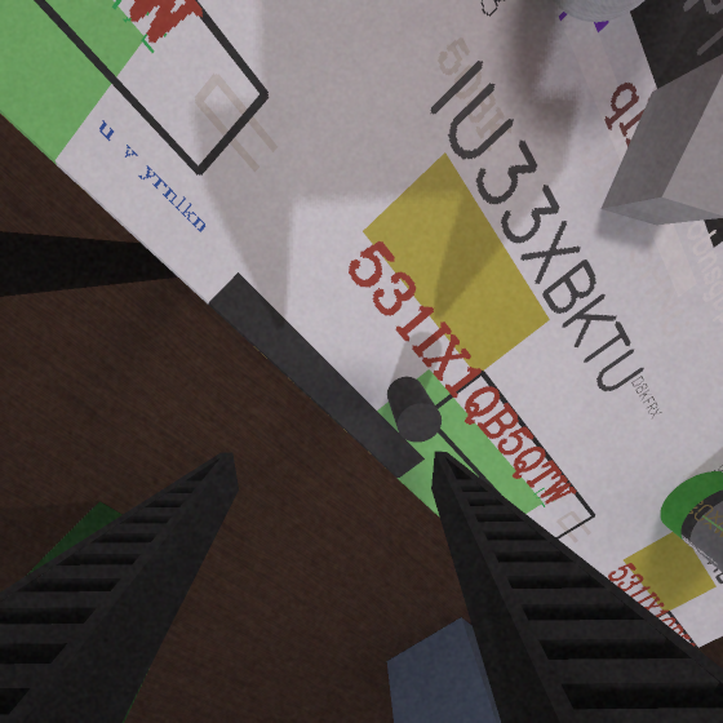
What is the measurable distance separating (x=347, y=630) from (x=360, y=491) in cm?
104.0

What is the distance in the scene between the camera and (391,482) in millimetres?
1314

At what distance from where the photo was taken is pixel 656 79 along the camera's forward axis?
130 millimetres

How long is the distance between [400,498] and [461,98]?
1.456 meters

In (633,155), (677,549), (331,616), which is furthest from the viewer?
(331,616)

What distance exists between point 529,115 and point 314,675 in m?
2.714

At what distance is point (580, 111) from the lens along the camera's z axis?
5.20 inches

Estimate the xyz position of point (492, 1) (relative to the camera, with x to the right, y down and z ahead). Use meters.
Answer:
(0.054, -0.149, 0.117)

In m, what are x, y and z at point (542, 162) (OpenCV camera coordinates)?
(0.088, -0.097, 0.138)

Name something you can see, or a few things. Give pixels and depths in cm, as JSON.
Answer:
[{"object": "cylinder", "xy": [413, 409], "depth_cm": 14.1}, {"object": "block", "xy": [675, 154], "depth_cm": 11.7}]

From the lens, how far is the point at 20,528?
1258 millimetres

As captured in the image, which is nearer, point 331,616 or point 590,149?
point 590,149

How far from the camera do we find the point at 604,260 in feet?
0.513

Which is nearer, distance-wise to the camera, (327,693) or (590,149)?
(590,149)

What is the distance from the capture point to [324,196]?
137 millimetres

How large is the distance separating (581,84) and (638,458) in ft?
0.772

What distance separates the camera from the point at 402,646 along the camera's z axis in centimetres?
175.4

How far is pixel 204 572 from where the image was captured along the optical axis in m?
1.427
